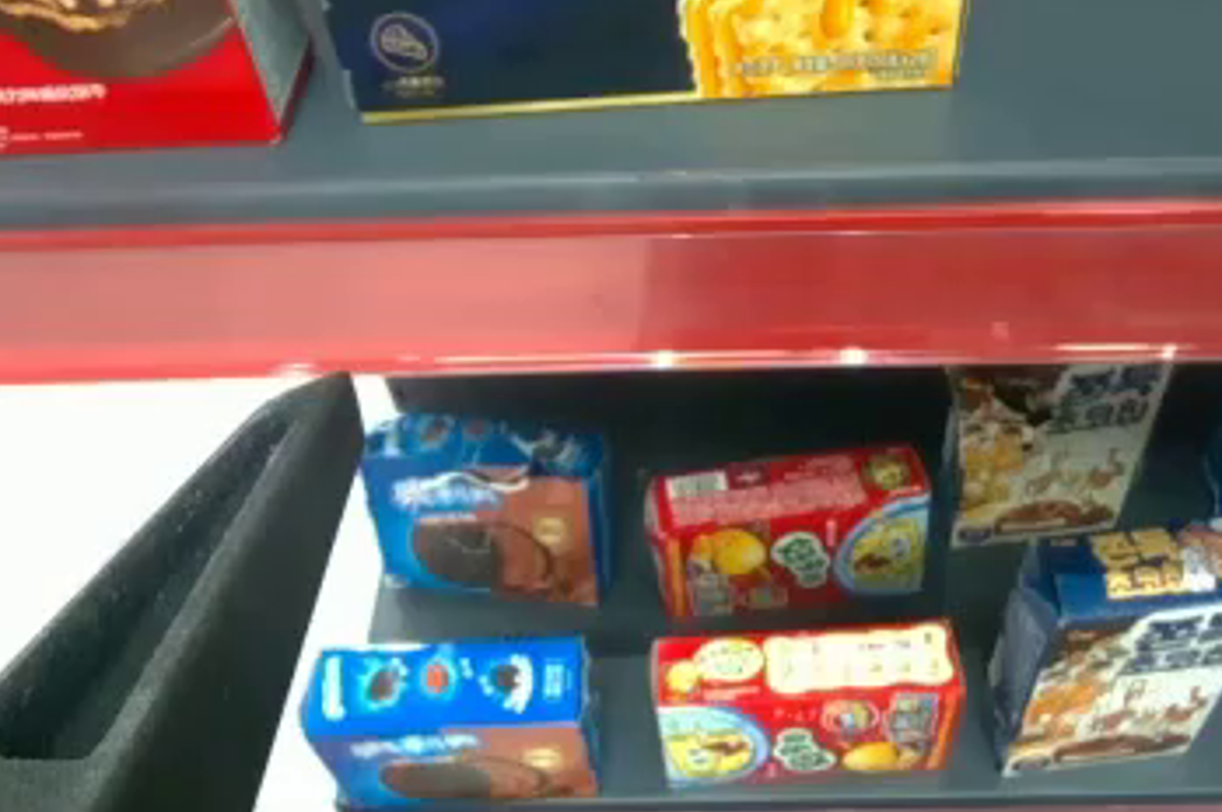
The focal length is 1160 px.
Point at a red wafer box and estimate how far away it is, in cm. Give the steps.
Location: (821, 701)
Edge pixels: (658, 714), (962, 693)
Span in the image = √((962 - 658)² + (714 - 693)²) = 305 px
Actual span ≈ 15.3 cm
Depth = focal length × actual span / span in the image = 1160 × 15.3 / 305 = 58.2 cm
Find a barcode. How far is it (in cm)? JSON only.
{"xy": [688, 488], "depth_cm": 60.9}
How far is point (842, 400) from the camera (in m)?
0.65
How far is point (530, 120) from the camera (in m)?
0.30
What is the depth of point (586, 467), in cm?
61.7
